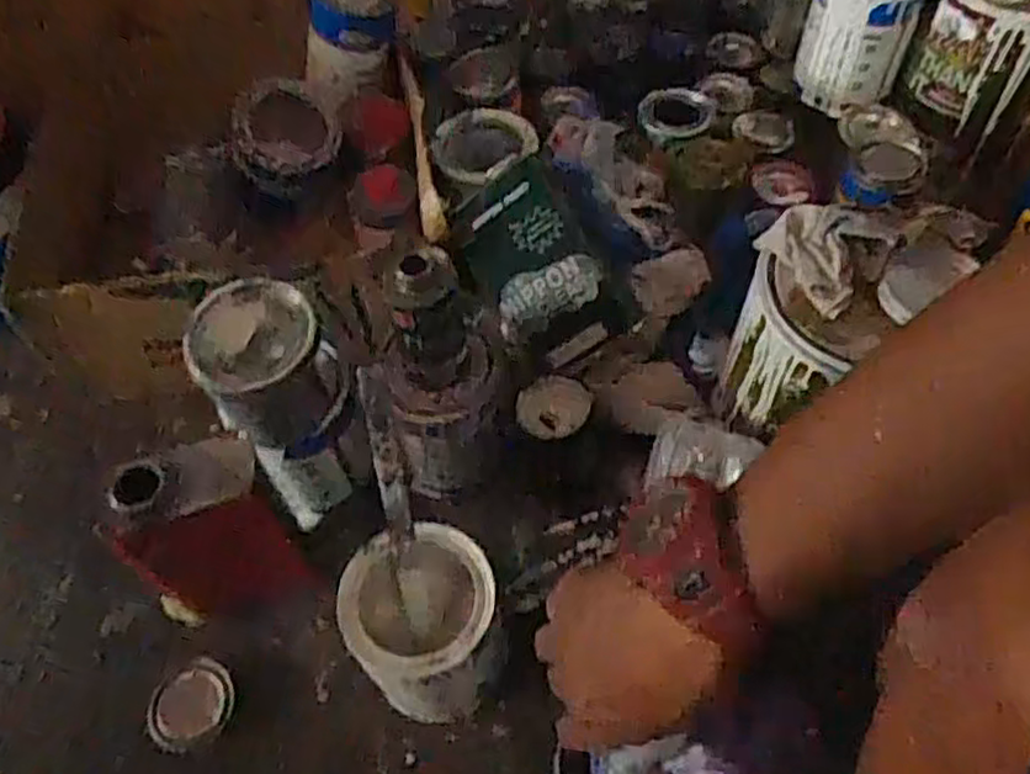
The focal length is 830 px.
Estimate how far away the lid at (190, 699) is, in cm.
64.6
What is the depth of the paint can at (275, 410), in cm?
66.1
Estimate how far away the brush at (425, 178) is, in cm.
76.8
